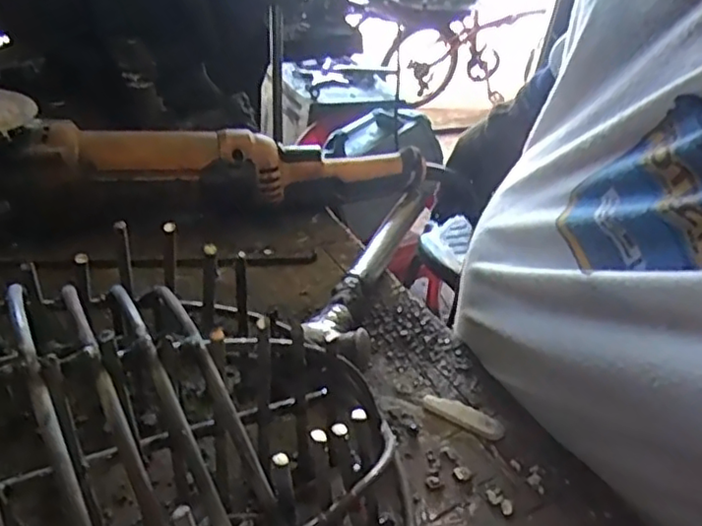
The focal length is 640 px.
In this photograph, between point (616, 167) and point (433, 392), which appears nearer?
point (616, 167)

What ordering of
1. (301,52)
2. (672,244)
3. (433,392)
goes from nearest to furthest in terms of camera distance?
(672,244), (433,392), (301,52)

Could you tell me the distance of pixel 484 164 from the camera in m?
0.591

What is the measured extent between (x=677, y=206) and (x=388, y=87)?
74.21 inches

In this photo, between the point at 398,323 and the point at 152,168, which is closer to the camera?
the point at 398,323

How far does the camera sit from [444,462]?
34.1 centimetres

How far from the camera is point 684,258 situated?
21.5 cm

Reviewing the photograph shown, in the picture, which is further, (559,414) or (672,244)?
(559,414)

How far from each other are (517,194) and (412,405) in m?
0.136

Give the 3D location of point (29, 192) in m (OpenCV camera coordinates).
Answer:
(-0.229, -0.050, 0.465)

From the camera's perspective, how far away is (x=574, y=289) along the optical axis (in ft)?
0.873

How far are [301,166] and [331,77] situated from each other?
1.558 meters

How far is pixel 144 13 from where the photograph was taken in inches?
29.37

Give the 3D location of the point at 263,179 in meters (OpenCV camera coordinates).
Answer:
(-0.069, -0.066, 0.508)

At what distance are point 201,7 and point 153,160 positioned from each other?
400 mm

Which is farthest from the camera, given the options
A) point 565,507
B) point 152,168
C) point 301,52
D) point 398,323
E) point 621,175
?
point 301,52

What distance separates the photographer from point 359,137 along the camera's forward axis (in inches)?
68.82

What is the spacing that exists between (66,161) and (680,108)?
15.59 inches

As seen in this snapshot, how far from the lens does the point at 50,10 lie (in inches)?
26.71

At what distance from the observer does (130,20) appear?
737mm

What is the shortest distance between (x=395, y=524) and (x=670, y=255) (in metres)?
0.179

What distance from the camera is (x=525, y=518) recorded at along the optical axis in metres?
0.314

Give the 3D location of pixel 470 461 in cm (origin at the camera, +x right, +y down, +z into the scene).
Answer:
(6.4, 10.6, 34.3)
